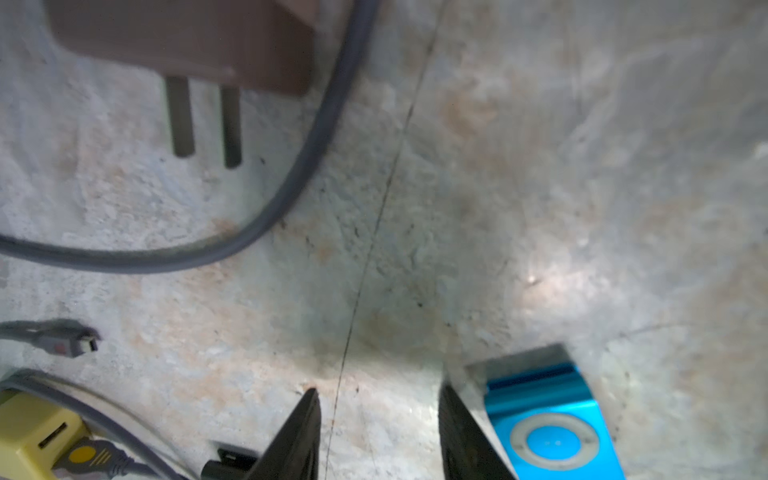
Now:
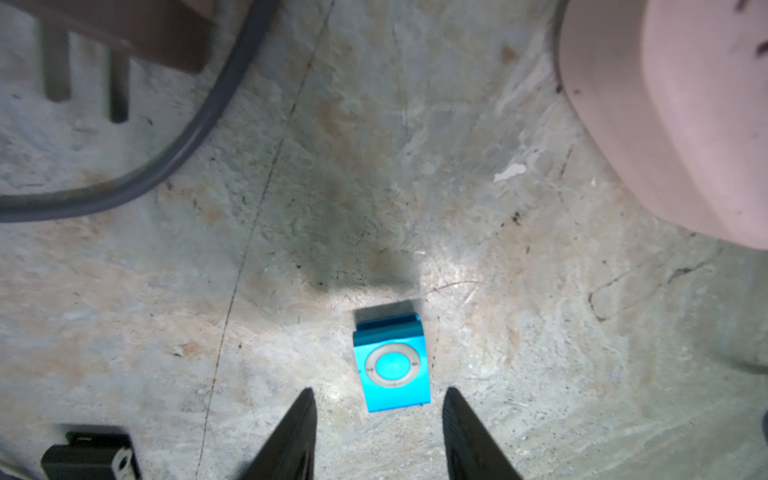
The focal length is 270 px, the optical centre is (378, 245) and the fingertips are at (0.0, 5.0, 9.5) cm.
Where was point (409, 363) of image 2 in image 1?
[578, 441]
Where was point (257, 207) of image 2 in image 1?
[370, 238]
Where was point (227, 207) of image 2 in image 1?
[339, 241]
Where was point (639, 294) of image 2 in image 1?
out of view
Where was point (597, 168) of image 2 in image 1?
out of view
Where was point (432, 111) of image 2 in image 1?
[626, 64]
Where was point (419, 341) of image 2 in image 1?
[590, 408]
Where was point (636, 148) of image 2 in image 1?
out of view
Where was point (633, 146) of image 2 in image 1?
out of view
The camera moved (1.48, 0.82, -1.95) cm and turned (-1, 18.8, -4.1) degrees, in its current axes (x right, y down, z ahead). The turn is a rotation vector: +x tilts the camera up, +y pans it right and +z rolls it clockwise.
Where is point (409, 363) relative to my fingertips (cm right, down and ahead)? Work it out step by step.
Match in image 1: (578, 441)
Lens distortion: small
Without the rotation = (578, 441) rotated by (1, -18.8, 4.1) degrees = (452, 414)
Disparity in y = 414 - 363 = 51 px
Pixels from centre = 414 - 245 = 169 px
Depth = (focal length * move down - pixels from centre * move ahead) / disparity = (270 * 0.82 - 169 * (-1.95)) / 51 = (221.4 - (-329.55)) / 51 = 550.95 / 51 = 10.8 cm
Right of the camera: about 1.2 cm
Down from the camera: about 4.5 cm
From the fingertips = (right, down, depth) - fingertips = (1.2, 4.5, 10.8) - (0.0, 5.0, 9.5) = (1.2, -0.5, 1.3) cm
Between the fingers? maybe
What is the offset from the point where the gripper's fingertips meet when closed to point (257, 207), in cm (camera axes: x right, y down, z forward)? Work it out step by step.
Match in image 1: (370, 238)
Lens distortion: small
Without the rotation = (370, 238) rotated by (1, -18.8, 4.1) degrees = (278, 229)
Disparity in y = 229 - 207 = 22 px
Pixels from centre = 229 - 245 = -16 px
Depth = (focal length * move down - pixels from centre * move ahead) / disparity = (270 * 0.82 - (-16) * (-1.95)) / 22 = (221.4 - 31.2) / 22 = 190.2 / 22 = 8.6 cm
Right of the camera = (x - centre x) * depth / focal length = (257 - 378) * 8.6 / 270 = -3.9 cm
Down from the camera = (y - centre y) * depth / focal length = (207 - 245) * 8.6 / 270 = -1.2 cm
From the fingertips = (right, down, depth) - fingertips = (-3.9, -1.2, 8.6) - (0.0, 5.0, 9.5) = (-3.9, -6.2, -0.9) cm
Between the fingers? no
